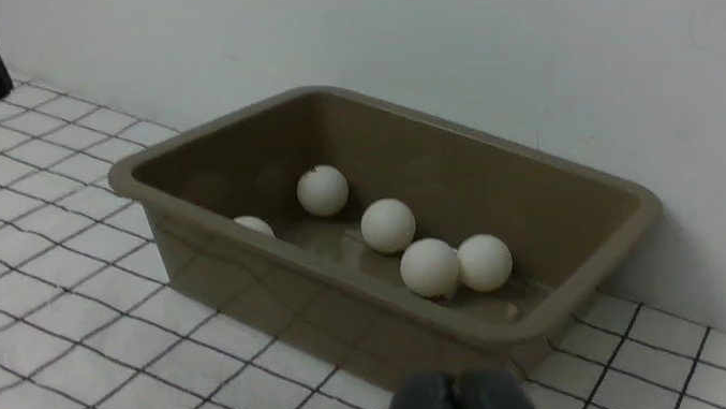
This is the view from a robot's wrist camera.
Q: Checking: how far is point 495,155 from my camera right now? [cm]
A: The depth is 68 cm.
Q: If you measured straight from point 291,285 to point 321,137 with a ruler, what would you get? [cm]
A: Best guess: 22 cm.
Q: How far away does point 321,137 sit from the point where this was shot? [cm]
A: Estimated at 76 cm.
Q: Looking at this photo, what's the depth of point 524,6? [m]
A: 0.65 m from the camera.
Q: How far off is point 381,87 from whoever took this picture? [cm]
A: It's about 74 cm away.
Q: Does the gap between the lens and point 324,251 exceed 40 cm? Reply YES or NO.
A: YES
